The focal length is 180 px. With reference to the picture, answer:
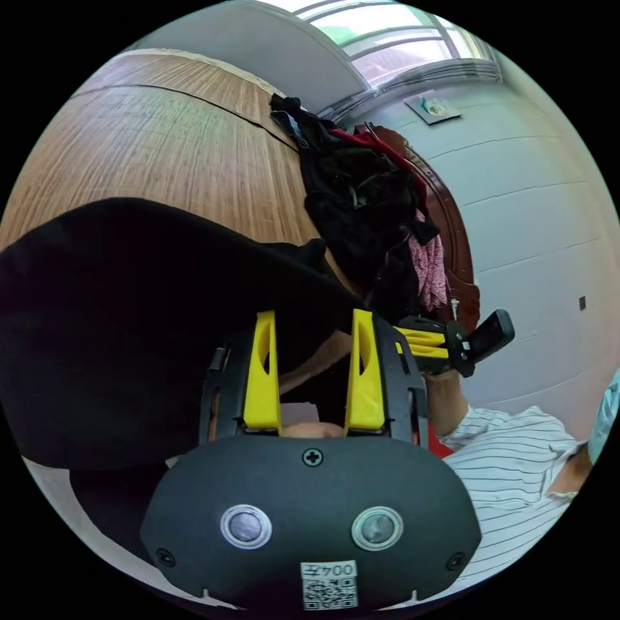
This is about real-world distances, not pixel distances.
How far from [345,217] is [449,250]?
1.25m

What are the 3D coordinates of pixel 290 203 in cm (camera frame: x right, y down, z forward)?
(-7.0, -33.7, 48.3)

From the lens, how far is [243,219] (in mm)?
339

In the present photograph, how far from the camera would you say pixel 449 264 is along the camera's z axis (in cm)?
128.6

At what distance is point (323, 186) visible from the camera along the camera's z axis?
61.8cm

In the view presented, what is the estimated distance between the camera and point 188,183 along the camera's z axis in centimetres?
24.4

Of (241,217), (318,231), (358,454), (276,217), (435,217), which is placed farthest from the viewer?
(435,217)

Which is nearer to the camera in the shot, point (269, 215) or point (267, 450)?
point (267, 450)

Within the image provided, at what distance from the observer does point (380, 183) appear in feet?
2.01

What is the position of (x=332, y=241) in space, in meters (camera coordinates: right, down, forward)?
(0.062, -0.247, 0.580)

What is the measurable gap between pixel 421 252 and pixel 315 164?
65.2 centimetres

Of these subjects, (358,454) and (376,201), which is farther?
(376,201)

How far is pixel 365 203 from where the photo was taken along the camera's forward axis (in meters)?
0.70

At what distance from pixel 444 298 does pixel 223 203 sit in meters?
1.16

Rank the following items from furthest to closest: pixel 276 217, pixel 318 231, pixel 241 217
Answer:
pixel 318 231, pixel 276 217, pixel 241 217

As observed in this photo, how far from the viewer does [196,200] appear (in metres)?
0.26

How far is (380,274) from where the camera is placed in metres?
0.58

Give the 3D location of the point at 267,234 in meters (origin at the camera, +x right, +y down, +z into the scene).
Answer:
(-0.105, -0.186, 0.387)

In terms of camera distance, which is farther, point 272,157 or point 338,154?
point 338,154

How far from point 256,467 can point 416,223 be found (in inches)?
39.63

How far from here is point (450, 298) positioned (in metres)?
1.21

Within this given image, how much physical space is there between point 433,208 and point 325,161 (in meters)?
1.27

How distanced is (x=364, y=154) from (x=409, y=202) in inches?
12.08
